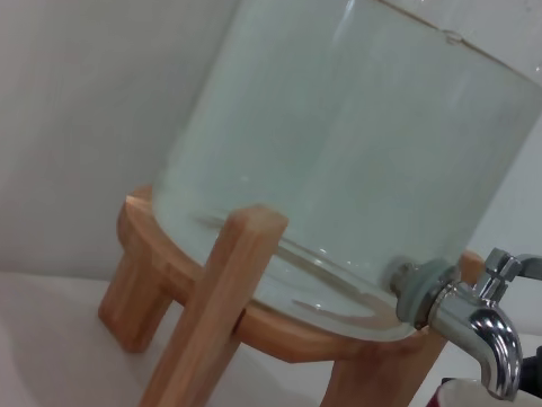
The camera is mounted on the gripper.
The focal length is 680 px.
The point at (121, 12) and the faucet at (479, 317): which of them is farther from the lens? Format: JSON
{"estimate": "point at (121, 12)"}
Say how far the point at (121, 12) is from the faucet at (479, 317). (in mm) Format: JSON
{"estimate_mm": 252}
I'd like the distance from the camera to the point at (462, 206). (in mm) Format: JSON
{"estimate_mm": 285}
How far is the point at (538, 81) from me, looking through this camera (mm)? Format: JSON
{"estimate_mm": 269}
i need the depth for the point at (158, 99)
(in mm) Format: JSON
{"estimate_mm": 421}
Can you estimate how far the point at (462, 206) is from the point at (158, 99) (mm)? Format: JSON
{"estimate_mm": 211}
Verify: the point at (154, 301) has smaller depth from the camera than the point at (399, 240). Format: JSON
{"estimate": false}
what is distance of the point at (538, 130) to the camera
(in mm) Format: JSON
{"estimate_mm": 623}
